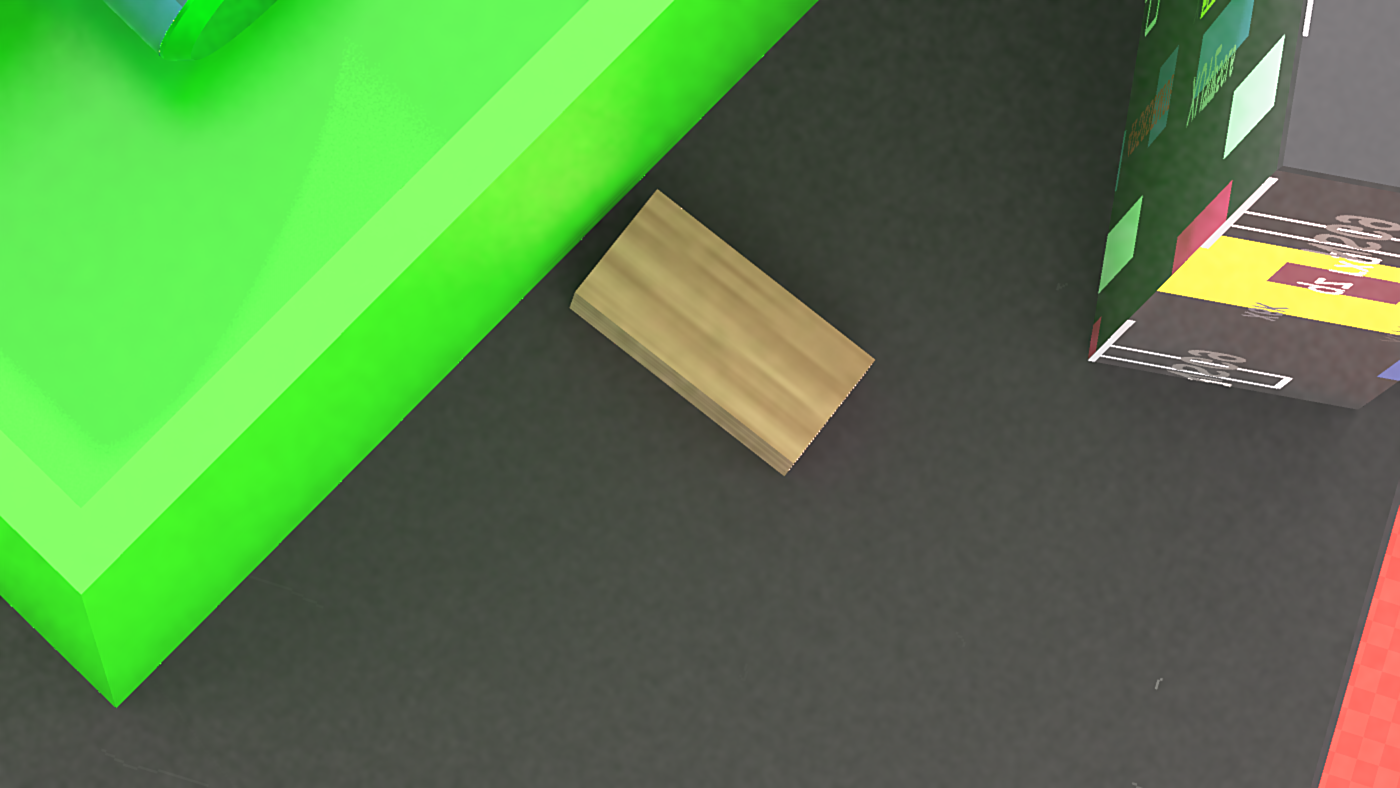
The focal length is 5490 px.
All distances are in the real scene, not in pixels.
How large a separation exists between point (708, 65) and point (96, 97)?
0.144 metres

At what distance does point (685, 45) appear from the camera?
101.6 cm

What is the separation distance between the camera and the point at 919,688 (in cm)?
114.9

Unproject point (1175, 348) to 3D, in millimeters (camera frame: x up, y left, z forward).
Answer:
(9, -98, 1129)

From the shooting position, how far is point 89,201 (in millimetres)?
1147

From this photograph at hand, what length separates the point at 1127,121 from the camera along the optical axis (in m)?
1.167

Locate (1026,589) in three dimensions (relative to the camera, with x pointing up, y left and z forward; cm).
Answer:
(-4.1, -6.9, 115.4)

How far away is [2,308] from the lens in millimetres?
1142

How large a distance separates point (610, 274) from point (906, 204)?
0.070 meters

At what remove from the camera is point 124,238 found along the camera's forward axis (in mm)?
1146

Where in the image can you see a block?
(720, 332)

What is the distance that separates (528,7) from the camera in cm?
116.0

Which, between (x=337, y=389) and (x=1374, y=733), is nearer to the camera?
(x=337, y=389)

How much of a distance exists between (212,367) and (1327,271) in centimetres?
25.0

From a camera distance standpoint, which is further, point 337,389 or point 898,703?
point 898,703

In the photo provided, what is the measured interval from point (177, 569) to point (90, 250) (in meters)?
0.148

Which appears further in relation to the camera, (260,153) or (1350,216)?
(260,153)

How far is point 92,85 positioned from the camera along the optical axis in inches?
45.29
